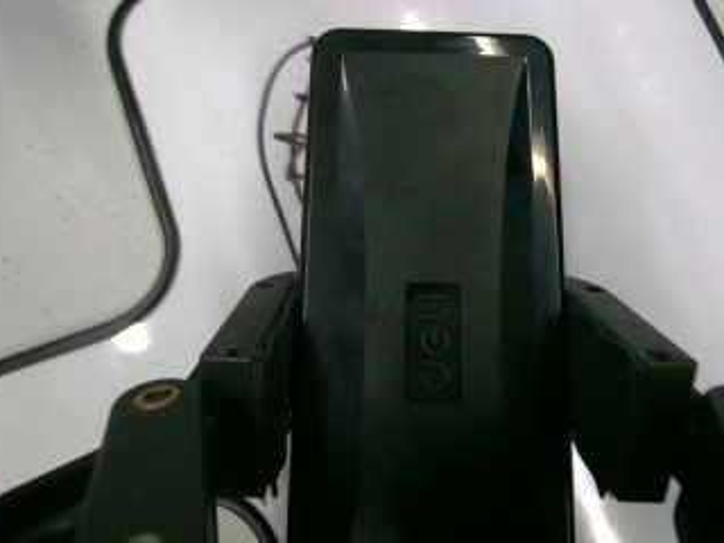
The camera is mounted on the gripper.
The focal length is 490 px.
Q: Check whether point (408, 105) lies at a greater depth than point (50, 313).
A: no
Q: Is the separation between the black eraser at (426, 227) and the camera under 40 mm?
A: no
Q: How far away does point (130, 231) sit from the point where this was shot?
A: 120 mm
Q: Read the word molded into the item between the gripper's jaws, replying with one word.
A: deli
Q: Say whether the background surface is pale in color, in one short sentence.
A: Yes, the background surface is pale.
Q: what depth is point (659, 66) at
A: 136 mm
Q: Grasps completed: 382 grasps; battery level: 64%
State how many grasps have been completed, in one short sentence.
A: 382 grasps have been completed.
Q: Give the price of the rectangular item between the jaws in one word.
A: Unknown
